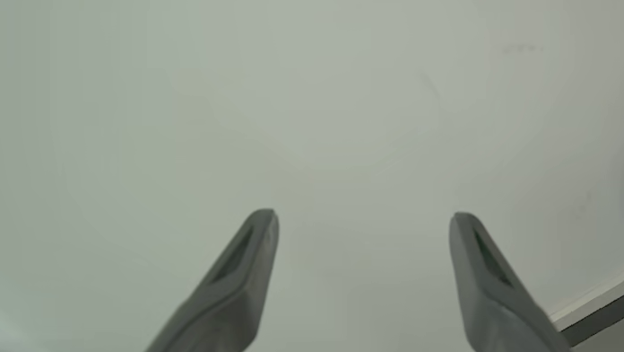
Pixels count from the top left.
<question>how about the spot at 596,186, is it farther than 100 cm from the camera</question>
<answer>no</answer>
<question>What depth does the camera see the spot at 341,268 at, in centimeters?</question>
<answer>69.5 cm</answer>
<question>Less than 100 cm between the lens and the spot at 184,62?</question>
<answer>yes</answer>
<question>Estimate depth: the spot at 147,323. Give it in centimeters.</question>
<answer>84.2 cm</answer>
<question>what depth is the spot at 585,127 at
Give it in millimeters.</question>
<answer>518 mm</answer>
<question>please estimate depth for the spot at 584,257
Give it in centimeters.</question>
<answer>59.0 cm</answer>
